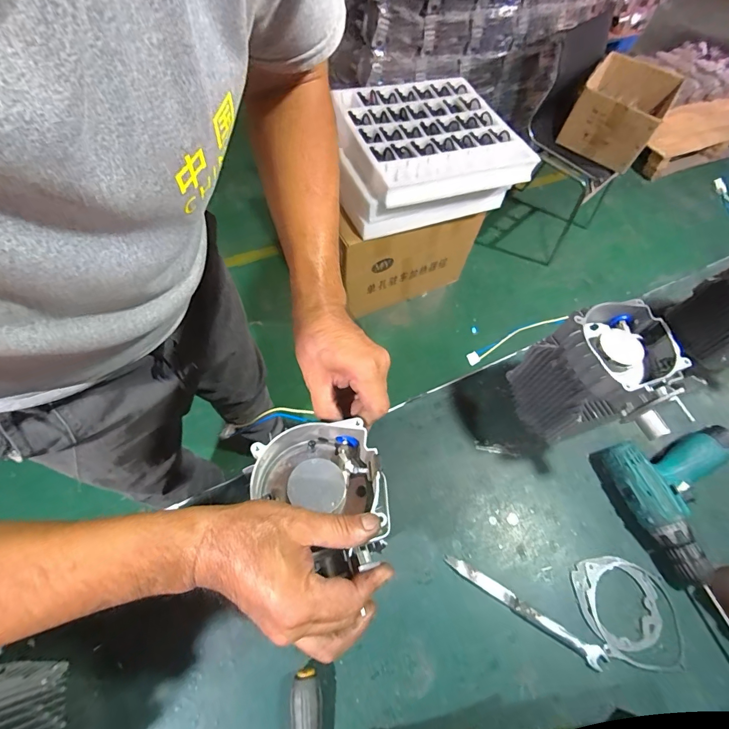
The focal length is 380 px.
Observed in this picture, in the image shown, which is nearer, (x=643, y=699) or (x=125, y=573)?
(x=125, y=573)

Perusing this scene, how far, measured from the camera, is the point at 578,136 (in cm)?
149.4

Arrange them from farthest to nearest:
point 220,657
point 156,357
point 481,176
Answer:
point 481,176, point 156,357, point 220,657

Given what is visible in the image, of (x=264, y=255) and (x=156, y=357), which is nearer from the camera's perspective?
(x=156, y=357)

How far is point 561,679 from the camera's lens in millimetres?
434

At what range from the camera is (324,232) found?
1.221ft

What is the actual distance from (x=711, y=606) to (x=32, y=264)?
29.66 inches

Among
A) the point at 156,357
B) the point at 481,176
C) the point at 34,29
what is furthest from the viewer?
the point at 481,176

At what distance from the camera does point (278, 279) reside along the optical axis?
66.18 inches

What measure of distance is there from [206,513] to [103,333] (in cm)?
14.7

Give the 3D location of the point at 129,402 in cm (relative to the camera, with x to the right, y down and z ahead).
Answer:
(-31.9, 5.2, 51.0)

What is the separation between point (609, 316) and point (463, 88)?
4.084 ft

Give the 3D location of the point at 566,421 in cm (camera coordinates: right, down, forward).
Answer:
(26.4, 7.5, 49.2)

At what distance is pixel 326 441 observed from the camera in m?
0.382

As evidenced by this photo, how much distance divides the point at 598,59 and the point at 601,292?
0.964m

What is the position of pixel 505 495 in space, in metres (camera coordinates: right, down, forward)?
(0.203, 0.188, 0.539)

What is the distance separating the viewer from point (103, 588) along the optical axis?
230 millimetres

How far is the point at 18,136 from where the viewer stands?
0.449ft

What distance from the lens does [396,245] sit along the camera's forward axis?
4.270 ft

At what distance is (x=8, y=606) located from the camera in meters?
0.206

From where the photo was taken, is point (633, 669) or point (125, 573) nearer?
point (125, 573)

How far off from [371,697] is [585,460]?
43.1 cm

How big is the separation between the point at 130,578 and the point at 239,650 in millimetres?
273
